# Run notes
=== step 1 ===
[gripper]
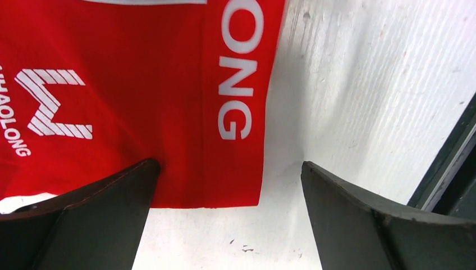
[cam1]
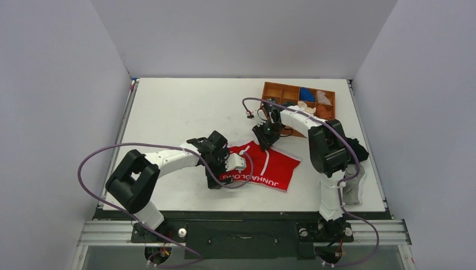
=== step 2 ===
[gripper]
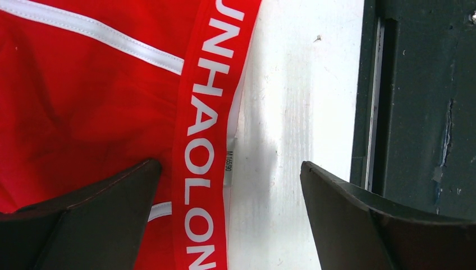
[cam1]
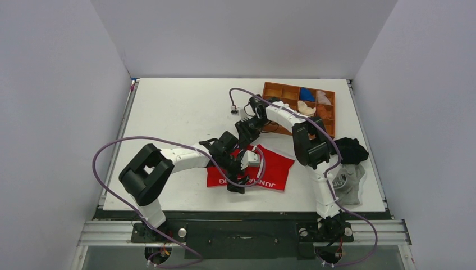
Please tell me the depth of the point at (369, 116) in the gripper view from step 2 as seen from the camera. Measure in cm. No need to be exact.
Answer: 20 cm.
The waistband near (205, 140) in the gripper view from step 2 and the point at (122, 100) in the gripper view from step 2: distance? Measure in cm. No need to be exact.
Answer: 5 cm.
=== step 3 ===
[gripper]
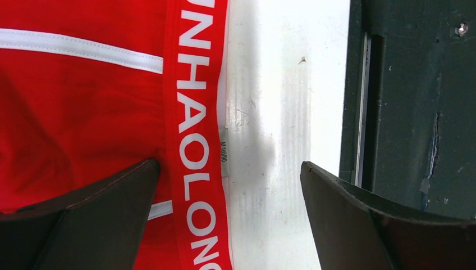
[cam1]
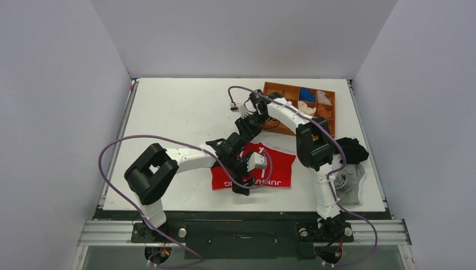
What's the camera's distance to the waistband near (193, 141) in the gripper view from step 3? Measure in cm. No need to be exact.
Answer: 15 cm.
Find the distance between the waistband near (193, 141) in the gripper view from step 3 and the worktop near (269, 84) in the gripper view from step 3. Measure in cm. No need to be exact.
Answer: 7 cm.
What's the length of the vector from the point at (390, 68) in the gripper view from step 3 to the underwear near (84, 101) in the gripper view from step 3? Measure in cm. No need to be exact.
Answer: 22 cm.
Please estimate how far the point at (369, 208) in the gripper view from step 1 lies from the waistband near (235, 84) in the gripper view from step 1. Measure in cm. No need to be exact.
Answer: 8 cm.
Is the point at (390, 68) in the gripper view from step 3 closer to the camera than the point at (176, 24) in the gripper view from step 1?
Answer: No.
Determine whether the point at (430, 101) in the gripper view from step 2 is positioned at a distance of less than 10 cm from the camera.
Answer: No.
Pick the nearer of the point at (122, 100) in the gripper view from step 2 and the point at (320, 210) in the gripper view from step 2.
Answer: The point at (320, 210) in the gripper view from step 2.
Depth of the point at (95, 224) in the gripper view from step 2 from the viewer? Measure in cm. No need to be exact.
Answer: 8 cm.
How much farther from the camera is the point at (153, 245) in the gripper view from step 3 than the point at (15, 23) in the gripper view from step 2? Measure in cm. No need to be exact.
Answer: 4 cm.
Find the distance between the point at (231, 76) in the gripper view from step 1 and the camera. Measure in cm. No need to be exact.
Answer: 12 cm.
